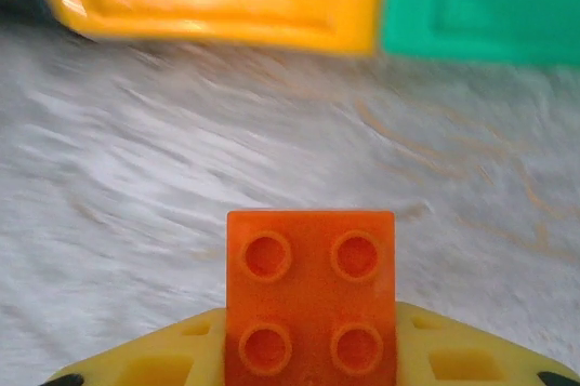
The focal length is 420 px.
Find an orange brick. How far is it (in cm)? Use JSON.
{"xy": [311, 356], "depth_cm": 7.2}
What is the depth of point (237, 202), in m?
0.177
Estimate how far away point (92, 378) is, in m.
0.062
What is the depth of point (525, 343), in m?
0.153
